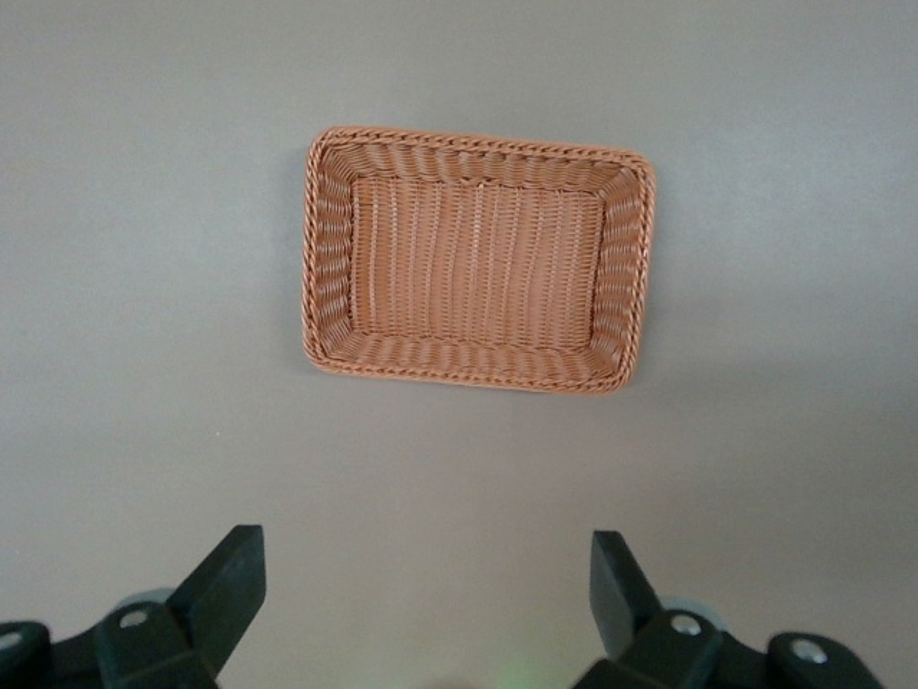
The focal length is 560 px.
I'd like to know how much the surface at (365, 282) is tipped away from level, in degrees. 0 degrees
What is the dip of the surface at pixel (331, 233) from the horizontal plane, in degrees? 68 degrees
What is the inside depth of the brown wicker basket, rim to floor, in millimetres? 65 mm
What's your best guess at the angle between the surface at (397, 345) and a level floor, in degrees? 62 degrees
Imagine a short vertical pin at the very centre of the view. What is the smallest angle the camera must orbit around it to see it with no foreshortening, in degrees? 81 degrees
